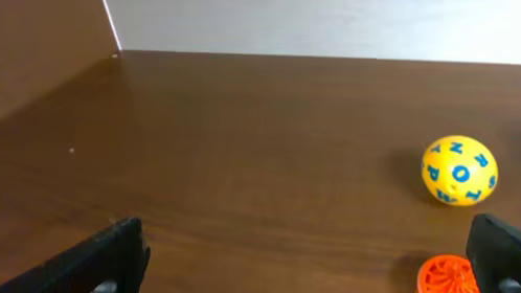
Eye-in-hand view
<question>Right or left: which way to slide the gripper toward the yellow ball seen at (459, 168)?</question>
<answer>Right</answer>
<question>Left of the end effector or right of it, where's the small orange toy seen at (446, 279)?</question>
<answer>Right</answer>
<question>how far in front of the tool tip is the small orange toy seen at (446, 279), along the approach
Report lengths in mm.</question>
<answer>90mm</answer>
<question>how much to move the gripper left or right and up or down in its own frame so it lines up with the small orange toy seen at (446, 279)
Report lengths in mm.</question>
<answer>95mm right; 136mm down</answer>
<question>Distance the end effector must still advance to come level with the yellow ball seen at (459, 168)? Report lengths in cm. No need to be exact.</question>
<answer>17cm</answer>
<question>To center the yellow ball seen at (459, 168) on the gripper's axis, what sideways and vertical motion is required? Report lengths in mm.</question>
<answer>127mm right; 96mm down</answer>
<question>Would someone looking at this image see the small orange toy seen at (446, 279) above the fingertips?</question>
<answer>No</answer>
